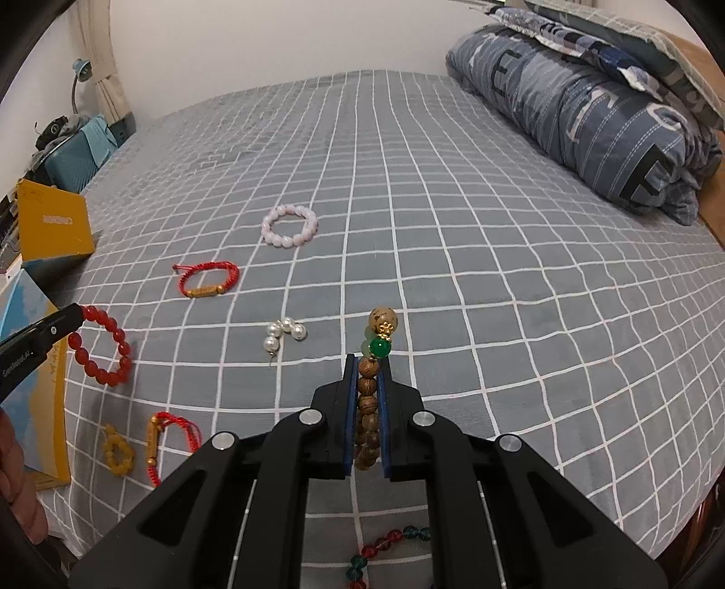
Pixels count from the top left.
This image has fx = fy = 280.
distant one of pixel 152,438, pixel 338,238: Pixel 338,238.
farther from viewpoint pixel 309,454 vs pixel 412,90: Pixel 412,90.
camera distance pixel 487,225 minus pixel 462,369: 10.4 centimeters.
Euclidean distance pixel 309,454 to pixel 462,369: 15.4 centimeters.
depth reading for pixel 428,287: 23.9 centimeters.
pixel 152,438 ↔ pixel 428,287 distance: 26.6 centimeters.
